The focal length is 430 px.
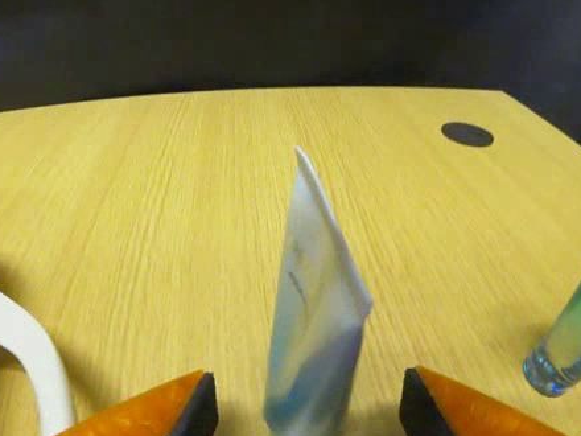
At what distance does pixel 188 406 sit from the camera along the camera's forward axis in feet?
0.392

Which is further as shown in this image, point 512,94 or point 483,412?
point 512,94

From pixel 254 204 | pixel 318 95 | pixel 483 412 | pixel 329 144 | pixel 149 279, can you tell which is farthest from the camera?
pixel 318 95

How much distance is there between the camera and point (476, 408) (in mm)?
105

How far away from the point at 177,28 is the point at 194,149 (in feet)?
0.595

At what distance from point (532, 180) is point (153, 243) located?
0.298 m

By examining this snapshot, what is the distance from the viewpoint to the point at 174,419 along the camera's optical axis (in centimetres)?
11.0

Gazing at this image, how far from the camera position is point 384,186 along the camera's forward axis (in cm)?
29.8

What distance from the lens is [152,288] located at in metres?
0.219

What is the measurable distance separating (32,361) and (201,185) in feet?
0.645

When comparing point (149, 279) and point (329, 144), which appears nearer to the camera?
point (149, 279)

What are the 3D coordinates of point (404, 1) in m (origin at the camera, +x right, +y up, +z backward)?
(0.125, 0.275, -0.399)

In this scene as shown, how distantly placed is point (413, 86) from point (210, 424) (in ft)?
1.571

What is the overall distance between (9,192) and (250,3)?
31.7 cm

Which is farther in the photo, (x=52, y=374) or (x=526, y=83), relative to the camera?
(x=526, y=83)

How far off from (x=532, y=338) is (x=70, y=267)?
26.6 centimetres

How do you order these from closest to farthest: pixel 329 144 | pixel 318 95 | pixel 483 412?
1. pixel 483 412
2. pixel 329 144
3. pixel 318 95

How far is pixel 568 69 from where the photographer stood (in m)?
0.460

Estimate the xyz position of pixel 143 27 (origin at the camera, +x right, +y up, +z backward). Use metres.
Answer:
(-0.164, 0.232, -0.391)

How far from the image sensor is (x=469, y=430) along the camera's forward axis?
94 mm

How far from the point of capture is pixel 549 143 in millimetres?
364

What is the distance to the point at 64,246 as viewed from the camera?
0.244 meters

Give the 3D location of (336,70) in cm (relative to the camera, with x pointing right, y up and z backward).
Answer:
(5.2, 19.6, -46.0)
